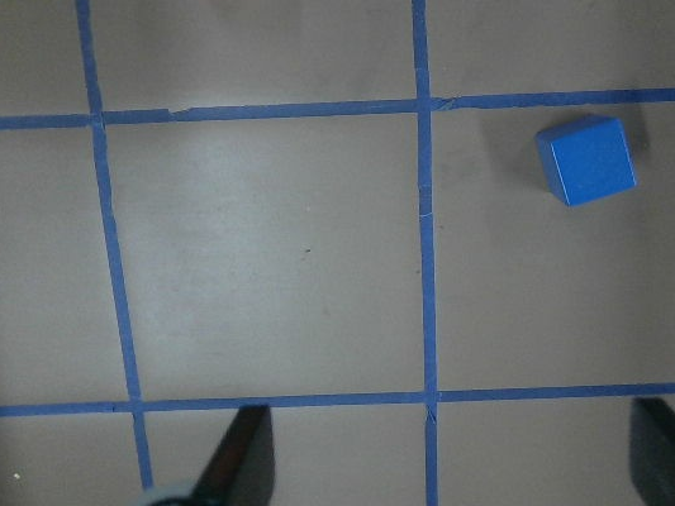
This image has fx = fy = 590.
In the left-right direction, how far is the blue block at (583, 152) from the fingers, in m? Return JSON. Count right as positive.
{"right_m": 0.107}

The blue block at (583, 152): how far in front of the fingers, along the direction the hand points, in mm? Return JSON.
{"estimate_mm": 243}

